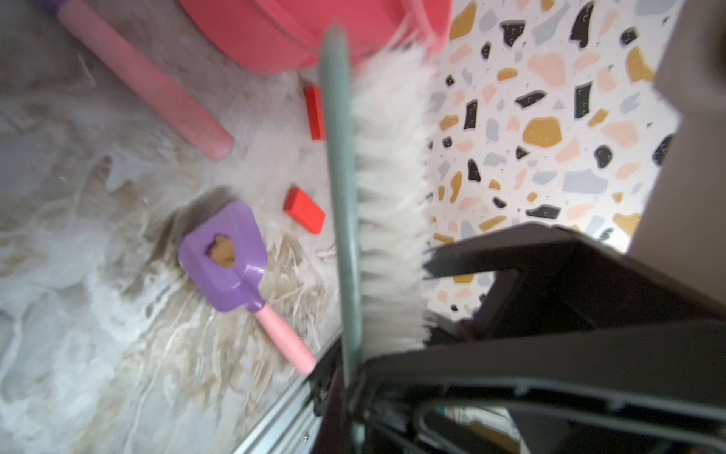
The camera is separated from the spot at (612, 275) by 8.2 cm.
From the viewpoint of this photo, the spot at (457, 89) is 53.4 cm away.
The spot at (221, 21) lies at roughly 19.3 cm from the camera.
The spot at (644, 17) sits 40.1 cm from the camera.
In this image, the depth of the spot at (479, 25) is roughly 48.9 cm.
